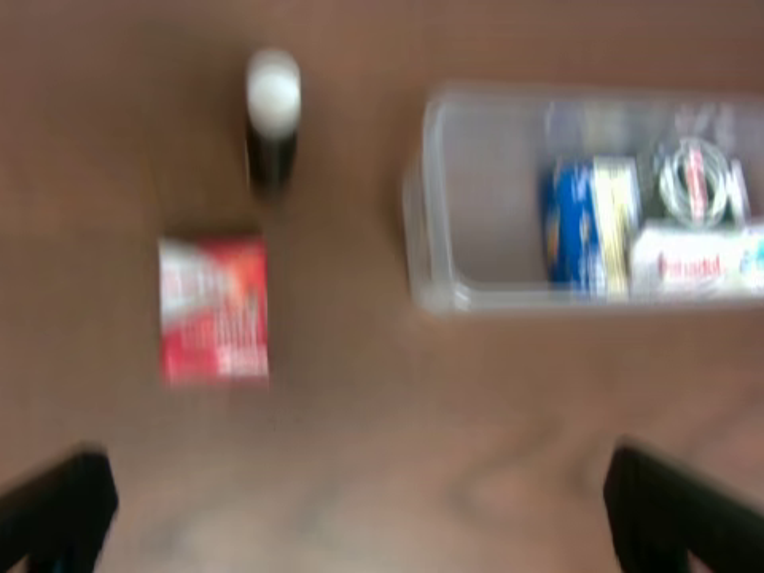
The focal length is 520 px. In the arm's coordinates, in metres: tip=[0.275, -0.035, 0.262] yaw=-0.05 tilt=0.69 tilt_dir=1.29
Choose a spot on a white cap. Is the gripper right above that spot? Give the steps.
White cap: at (274, 78)
Spot straight below the gripper: (273, 417)
Error right in the image ≈ -0.012 m
Error up in the image ≈ 0.184 m
Image right, in the arm's axes = (cos(yaw), sin(yaw)) = (cos(-0.05), sin(-0.05)) = (0.999, -0.050)
Image up, in the arm's axes = (-sin(yaw), cos(yaw)) = (0.050, 0.999)
Move = error right * image right + error up * image up = -0.012 * (0.999, -0.050) + 0.184 * (0.050, 0.999) = (-0.003, 0.184) m
Goal = tip + move = (0.275, -0.035) + (-0.003, 0.184) = (0.272, 0.149) m
Length of the move = sqrt((-0.003)^2 + 0.184^2) = 0.184 m
Lined up (within 0.02 m)? 0.184 >= 0.02, so no
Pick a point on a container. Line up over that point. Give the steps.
Container: at (500, 132)
Spot straight below the gripper: (273, 417)
Error right in the image ≈ 0.179 m
Error up in the image ≈ 0.231 m
Image right, in the arm's axes = (cos(yaw), sin(yaw)) = (cos(-0.05), sin(-0.05)) = (0.999, -0.050)
Image up, in the arm's axes = (-sin(yaw), cos(yaw)) = (0.050, 0.999)
Move = error right * image right + error up * image up = 0.179 * (0.999, -0.050) + 0.231 * (0.050, 0.999) = (0.190, 0.222) m
Goal = tip + move = (0.275, -0.035) + (0.190, 0.222) = (0.465, 0.187) m
Length of the move = sqrt(0.190^2 + 0.222^2) = 0.292 m
Already lined up (within 0.02 m)? 0.292 >= 0.02, so no
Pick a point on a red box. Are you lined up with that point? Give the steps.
Red box: at (210, 269)
Spot straight below the gripper: (273, 417)
Error right in the image ≈ -0.046 m
Error up in the image ≈ 0.094 m
Image right, in the arm's axes = (cos(yaw), sin(yaw)) = (cos(-0.05), sin(-0.05)) = (0.999, -0.050)
Image up, in the arm's axes = (-sin(yaw), cos(yaw)) = (0.050, 0.999)
Move = error right * image right + error up * image up = -0.046 * (0.999, -0.050) + 0.094 * (0.050, 0.999) = (-0.041, 0.096) m
Goal = tip + move = (0.275, -0.035) + (-0.041, 0.096) = (0.234, 0.061) m
Length of the move = sqrt((-0.041)^2 + 0.096^2) = 0.104 m
Lined up (within 0.02 m)? 0.104 >= 0.02, so no
